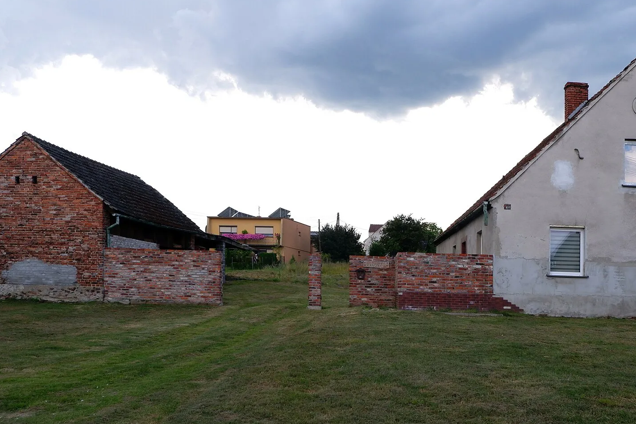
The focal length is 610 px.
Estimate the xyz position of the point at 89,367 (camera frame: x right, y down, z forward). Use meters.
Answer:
(-3.35, 2.30, 9.15)

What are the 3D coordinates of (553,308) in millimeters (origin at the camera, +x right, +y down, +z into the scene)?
(6171, 2534, 15524)

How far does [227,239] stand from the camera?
104 ft

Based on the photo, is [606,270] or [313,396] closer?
[313,396]

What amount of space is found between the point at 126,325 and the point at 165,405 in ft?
27.4

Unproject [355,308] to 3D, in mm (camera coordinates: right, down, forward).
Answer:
(1018, 2569, 16072)

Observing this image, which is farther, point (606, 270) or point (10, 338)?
point (606, 270)

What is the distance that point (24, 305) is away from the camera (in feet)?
60.2

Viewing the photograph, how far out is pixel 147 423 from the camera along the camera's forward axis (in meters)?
5.79

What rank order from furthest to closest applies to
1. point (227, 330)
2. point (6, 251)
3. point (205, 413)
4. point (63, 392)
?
point (6, 251)
point (227, 330)
point (63, 392)
point (205, 413)

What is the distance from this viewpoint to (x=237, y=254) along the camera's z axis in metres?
49.9

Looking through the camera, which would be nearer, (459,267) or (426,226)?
(459,267)

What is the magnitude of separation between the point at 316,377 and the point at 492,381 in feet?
6.90

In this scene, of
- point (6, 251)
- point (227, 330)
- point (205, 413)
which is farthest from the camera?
point (6, 251)

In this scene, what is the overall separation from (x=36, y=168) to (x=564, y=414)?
733 inches

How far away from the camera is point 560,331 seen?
1199 centimetres

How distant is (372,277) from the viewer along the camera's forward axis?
53.7 feet

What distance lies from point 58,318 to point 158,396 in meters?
9.66

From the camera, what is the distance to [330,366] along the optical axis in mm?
8064

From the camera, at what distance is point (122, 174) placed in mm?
26381

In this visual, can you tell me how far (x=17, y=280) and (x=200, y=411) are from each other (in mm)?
16008

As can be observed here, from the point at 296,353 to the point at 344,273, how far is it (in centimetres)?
2911

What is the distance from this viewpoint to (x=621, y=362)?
7.95 meters
